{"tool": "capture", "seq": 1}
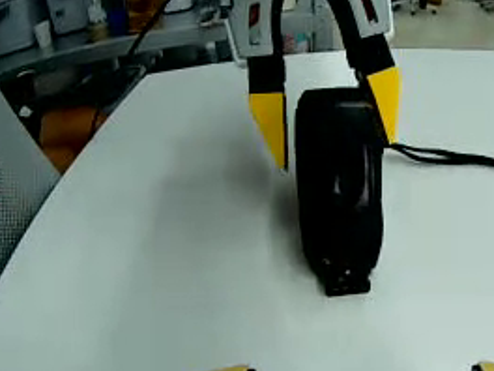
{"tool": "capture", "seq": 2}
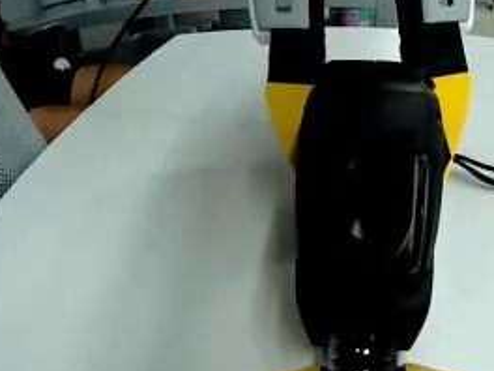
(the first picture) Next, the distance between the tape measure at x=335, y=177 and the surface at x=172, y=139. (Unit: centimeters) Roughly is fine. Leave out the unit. 23
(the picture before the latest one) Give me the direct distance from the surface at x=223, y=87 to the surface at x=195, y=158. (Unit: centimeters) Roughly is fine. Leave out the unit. 16
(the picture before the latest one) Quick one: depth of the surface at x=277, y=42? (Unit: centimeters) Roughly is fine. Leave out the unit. 22
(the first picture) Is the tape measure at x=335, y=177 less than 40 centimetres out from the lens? Yep
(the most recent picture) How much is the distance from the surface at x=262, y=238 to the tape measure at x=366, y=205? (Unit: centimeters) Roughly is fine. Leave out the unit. 9
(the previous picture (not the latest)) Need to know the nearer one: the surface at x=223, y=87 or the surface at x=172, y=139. surface at x=172, y=139
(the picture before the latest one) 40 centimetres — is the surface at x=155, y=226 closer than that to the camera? Yep
